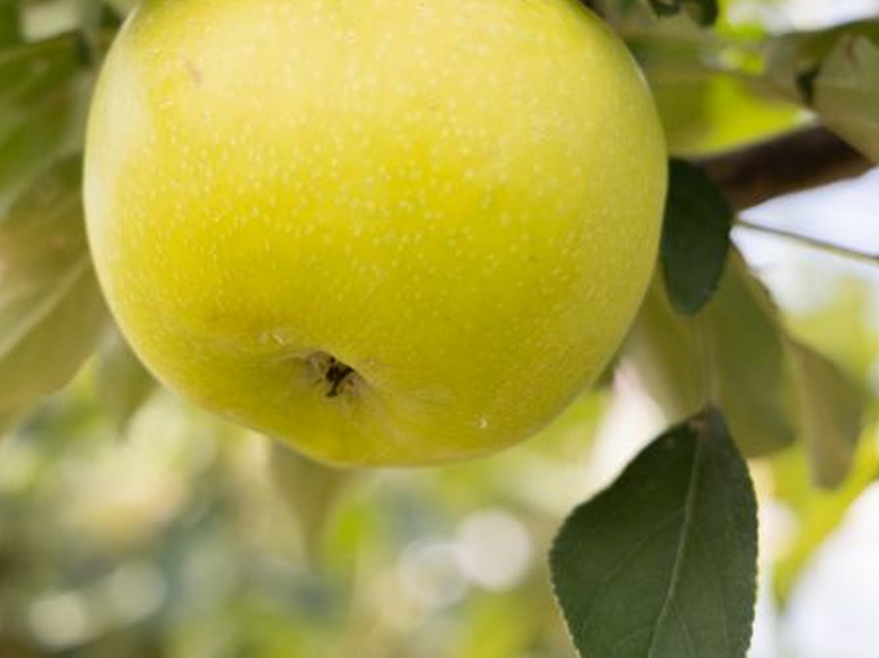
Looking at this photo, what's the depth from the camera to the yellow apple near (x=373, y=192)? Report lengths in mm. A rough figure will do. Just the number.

343

